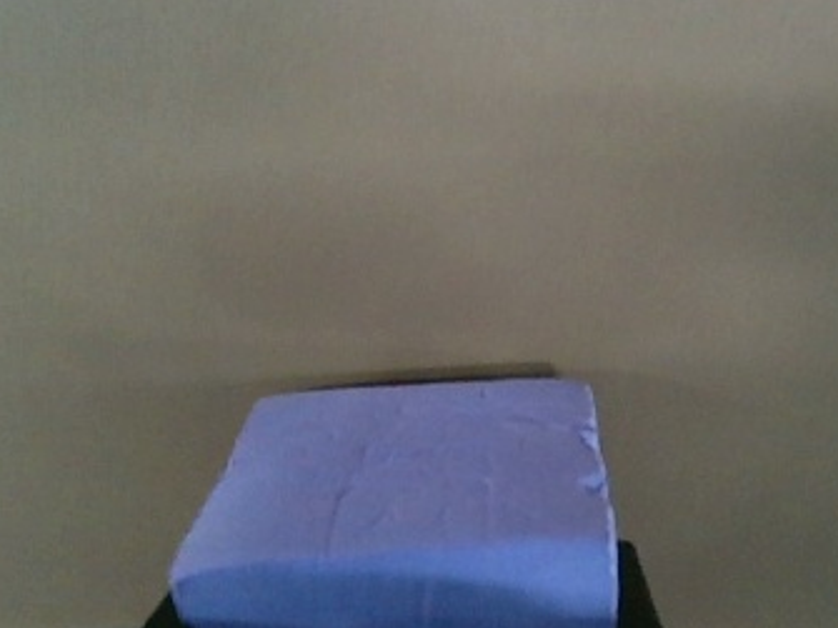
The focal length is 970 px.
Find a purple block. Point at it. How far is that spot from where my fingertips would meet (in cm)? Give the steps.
Where the fingertips would meet: at (419, 615), depth ≈ 16.4 cm
Purple block: at (398, 561), depth ≈ 12.0 cm
Ahead = object depth - fingertip depth = 12.0 - 16.4 = -4.4 cm
Right of the fingertips ≈ 0.0 cm
Down from the fingertips ≈ -2.4 cm
Total distance = √(ahead² + right² + down²) = √((-4.4)² + 0.0² + (-2.4)²) = 5.0 cm
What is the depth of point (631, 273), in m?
0.175
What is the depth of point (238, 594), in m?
0.120
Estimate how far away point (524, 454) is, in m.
0.141
